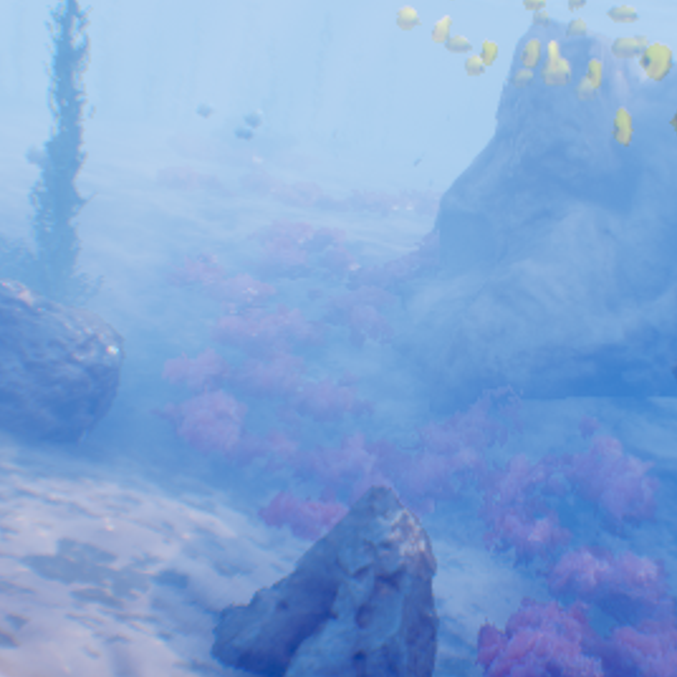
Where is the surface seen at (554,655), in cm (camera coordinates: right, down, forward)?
(246, 352, 895)

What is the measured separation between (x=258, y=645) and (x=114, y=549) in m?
2.23

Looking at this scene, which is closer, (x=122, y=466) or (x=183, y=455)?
(x=122, y=466)

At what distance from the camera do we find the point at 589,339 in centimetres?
1588

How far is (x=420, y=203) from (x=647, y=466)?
18.4 m

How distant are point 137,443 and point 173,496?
95.3 inches

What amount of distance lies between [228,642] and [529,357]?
9813 millimetres

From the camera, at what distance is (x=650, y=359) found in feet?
51.8

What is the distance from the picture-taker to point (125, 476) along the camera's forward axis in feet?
40.3

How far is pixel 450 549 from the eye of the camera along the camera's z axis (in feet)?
41.7

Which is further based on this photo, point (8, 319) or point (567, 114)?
point (567, 114)

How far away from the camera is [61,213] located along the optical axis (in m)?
16.8

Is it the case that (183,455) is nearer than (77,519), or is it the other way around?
(77,519)

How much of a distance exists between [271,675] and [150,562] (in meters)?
2.15

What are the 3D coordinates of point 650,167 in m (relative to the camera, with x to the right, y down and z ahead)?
(7.34, -4.02, 17.74)

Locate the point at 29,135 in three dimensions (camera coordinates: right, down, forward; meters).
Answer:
(-12.72, -8.85, 37.40)

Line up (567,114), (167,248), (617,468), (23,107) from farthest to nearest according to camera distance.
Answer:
1. (23,107)
2. (167,248)
3. (567,114)
4. (617,468)

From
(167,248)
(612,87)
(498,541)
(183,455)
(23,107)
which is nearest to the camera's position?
(498,541)

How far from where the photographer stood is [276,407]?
16447mm

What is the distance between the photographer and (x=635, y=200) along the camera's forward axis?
1750 centimetres

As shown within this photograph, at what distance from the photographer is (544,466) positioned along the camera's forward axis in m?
14.4

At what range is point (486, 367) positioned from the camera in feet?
53.8

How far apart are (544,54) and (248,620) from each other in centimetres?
1367
